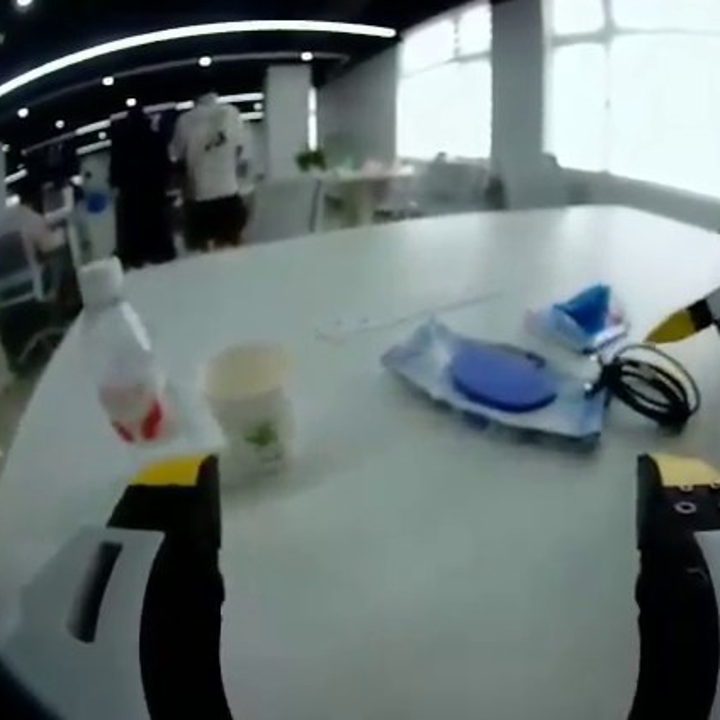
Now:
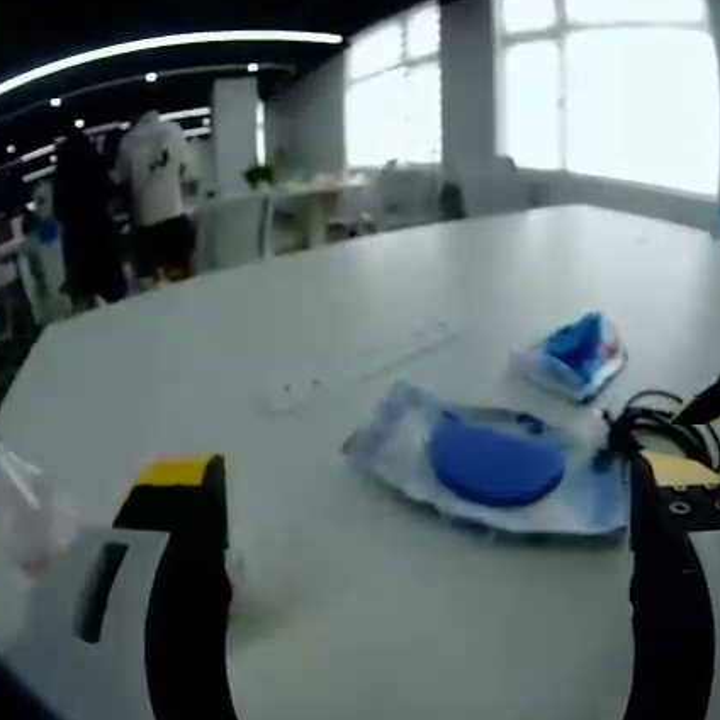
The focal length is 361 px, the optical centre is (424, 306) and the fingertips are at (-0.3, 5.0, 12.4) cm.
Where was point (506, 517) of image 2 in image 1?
[506, 416]
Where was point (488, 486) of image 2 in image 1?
[494, 395]
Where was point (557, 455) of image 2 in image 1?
[554, 382]
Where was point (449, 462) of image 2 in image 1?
[464, 376]
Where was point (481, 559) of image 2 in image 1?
[482, 444]
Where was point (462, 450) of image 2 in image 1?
[476, 370]
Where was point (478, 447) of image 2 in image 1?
[489, 369]
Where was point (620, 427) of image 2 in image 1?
[610, 369]
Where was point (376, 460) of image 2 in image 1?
[405, 367]
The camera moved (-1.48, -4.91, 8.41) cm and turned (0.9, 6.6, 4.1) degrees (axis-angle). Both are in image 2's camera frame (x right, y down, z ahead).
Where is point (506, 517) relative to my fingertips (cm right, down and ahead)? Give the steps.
Match in image 1: (506, 416)
Lens distortion: too large to triangulate
Depth ≈ 20.7 cm
Right of the camera ≈ 5.5 cm
Down from the camera ≈ 14.1 cm
From the fingertips = (right, down, depth) − fingertips = (5.5, 14.1, 20.7) − (-0.3, 5.0, 12.4) = (5.8, 9.1, 8.3) cm
Between the fingers? no
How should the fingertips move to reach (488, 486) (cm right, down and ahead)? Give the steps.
Match in image 1: (494, 395)
Lens distortion: too large to triangulate
Depth ≈ 22.9 cm
Right of the camera ≈ 4.5 cm
Down from the camera ≈ 12.7 cm
From the fingertips = (right, down, depth) − fingertips = (4.5, 12.7, 22.9) − (-0.3, 5.0, 12.4) = (4.8, 7.7, 10.5) cm
Between the fingers? no
